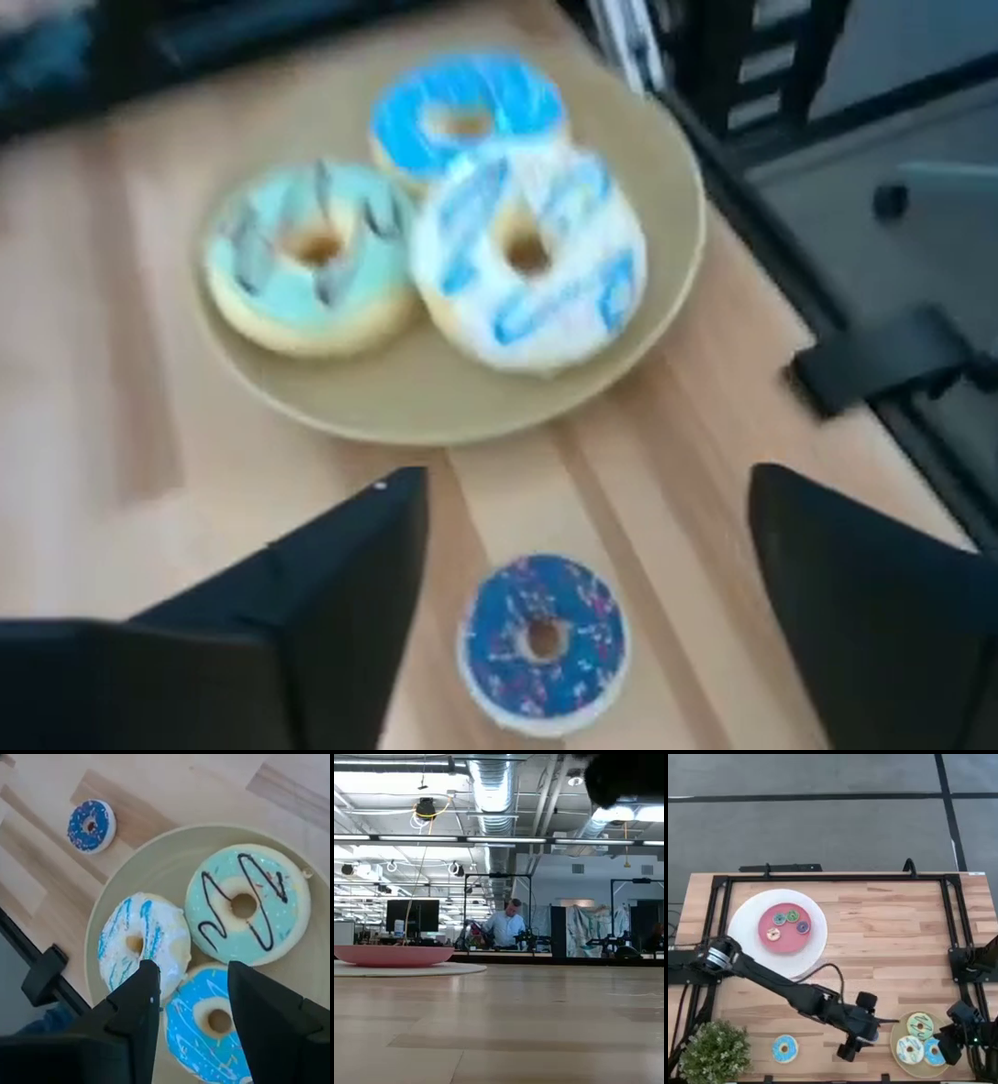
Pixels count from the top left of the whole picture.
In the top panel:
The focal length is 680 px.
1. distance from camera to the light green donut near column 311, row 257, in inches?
10 in
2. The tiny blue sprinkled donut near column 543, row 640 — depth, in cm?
19 cm
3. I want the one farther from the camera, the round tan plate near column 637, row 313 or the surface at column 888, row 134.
the surface at column 888, row 134
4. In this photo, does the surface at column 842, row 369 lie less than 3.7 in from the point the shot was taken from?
no
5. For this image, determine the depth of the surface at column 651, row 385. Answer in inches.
9 in
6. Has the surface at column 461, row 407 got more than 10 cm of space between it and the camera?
yes
